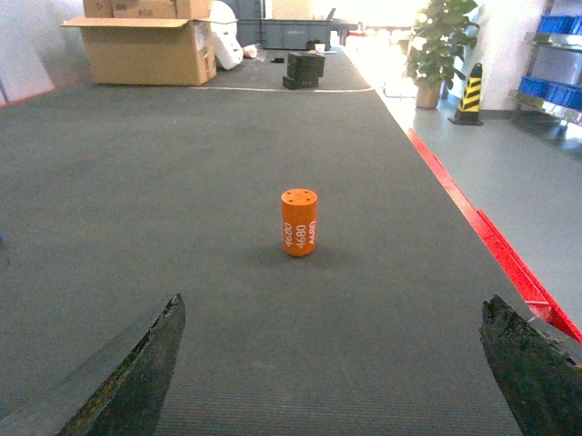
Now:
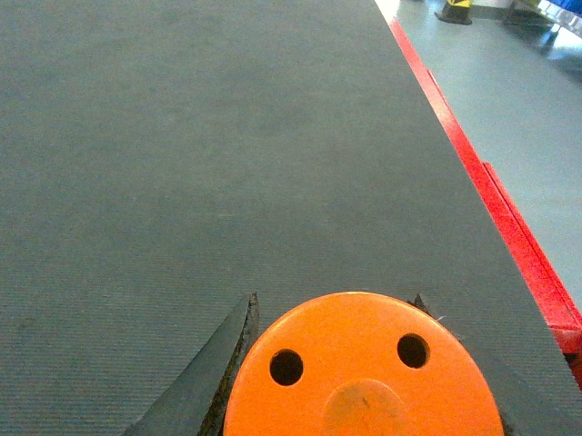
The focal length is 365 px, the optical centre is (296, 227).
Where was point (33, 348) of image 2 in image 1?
[191, 307]
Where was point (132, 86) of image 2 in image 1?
[222, 175]
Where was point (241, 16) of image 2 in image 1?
[290, 128]
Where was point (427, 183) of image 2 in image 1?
[434, 224]
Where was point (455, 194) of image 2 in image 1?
[455, 229]
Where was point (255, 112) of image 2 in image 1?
[307, 186]
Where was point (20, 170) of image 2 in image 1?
[163, 222]
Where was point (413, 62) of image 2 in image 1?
[421, 150]
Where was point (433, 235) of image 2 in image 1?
[439, 252]
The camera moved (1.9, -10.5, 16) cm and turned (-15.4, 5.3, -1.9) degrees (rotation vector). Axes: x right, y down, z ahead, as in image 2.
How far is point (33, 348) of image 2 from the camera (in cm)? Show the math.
In image 1: (191, 307)
Lens distortion: small
Without the rotation = (191, 307) rotated by (15.4, -5.3, 1.9) degrees = (155, 204)
Shift in y = 204 − 348 = -144 px
Pixels from centre = 204 − 227 = -23 px
Depth = (focal length × move down − pixels from centre × move ahead) ÷ shift = (365 × (-10.5) − (-23) × 16) ÷ (-144) = (-3832.5 − (-368)) ÷ (-144) = -3464.5 ÷ (-144) = 24.1 cm
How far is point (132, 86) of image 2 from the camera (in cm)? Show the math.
In image 1: (222, 175)
Lens distortion: small
Without the rotation = (222, 175) rotated by (15.4, -5.3, 1.9) degrees = (182, 62)
Shift in x = 182 − 132 = 50 px
Pixels from centre = 182 − 296 = -114 px
Depth = (focal length × move right − pixels from centre × move ahead) ÷ shift = (365 × 1.9 − (-114) × 16) ÷ 50 = (693.5 − (-1824)) ÷ 50 = 2517.5 ÷ 50 = 50.4 cm
